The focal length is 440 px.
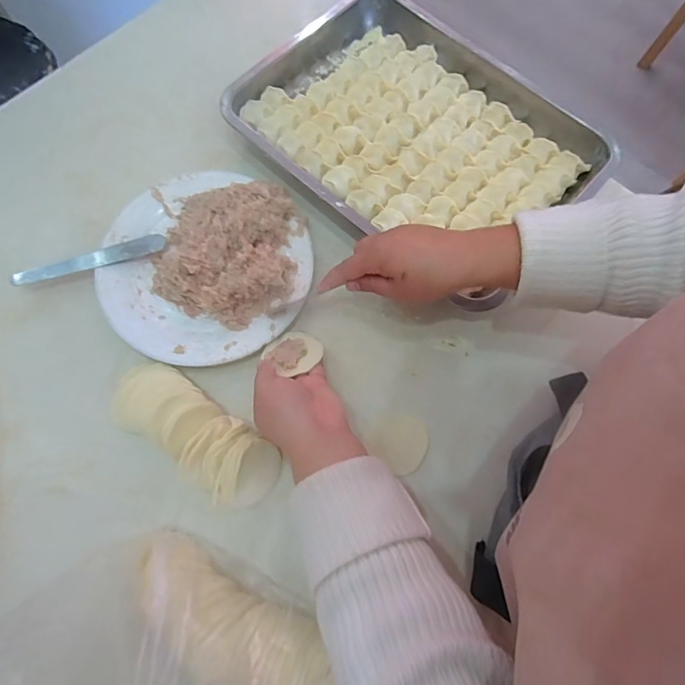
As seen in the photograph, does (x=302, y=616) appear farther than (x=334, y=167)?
No

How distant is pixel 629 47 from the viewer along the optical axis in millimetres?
1619

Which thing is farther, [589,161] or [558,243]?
[589,161]

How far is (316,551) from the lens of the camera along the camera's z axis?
296mm

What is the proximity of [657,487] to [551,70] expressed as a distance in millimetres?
1926

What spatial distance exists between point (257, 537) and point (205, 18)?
2.207ft

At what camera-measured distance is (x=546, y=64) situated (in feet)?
5.37

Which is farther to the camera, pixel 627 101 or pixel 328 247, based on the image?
pixel 627 101

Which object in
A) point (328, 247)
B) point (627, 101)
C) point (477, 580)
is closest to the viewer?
point (477, 580)

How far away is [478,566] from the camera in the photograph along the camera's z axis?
0.38m

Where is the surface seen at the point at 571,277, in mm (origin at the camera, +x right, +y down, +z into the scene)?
(174, -50, 333)

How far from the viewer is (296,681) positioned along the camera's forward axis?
34.7 centimetres

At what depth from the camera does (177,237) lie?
473 mm

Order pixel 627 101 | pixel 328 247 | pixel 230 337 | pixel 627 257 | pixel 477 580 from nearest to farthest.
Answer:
pixel 627 257 → pixel 477 580 → pixel 230 337 → pixel 328 247 → pixel 627 101

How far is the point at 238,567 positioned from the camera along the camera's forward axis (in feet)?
1.31

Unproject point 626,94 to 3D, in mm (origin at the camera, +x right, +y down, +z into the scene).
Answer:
(1034, -909, 1574)

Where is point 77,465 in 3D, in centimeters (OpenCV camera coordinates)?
(-25.3, 11.6, 41.9)

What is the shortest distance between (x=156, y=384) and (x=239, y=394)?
80mm

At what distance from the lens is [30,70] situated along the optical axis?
2.521ft

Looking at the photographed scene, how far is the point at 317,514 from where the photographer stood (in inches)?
11.90

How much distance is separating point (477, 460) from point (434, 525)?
2.93 inches

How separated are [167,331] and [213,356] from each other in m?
0.06

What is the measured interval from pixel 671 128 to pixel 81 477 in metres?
2.01
